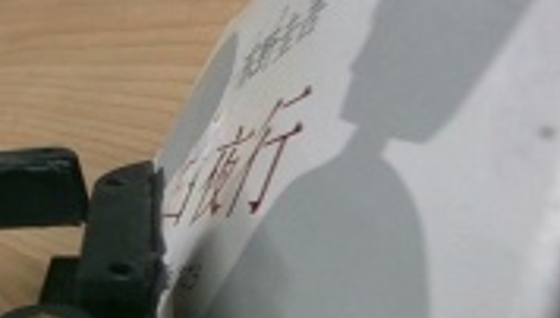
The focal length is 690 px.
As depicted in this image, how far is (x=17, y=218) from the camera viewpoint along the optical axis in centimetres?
20.6

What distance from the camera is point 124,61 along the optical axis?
12.77 inches

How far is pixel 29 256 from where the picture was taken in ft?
0.912

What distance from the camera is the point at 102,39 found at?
350mm

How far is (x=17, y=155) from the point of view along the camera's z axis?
201mm

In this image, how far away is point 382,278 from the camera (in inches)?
2.70

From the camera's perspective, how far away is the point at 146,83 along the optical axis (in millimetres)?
302

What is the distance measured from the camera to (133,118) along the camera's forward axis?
0.292m

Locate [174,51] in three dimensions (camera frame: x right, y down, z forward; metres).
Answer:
(-0.047, -0.048, 0.303)

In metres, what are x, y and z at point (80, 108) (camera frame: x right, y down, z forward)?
(-0.097, -0.025, 0.323)

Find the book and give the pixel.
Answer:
(372,190)
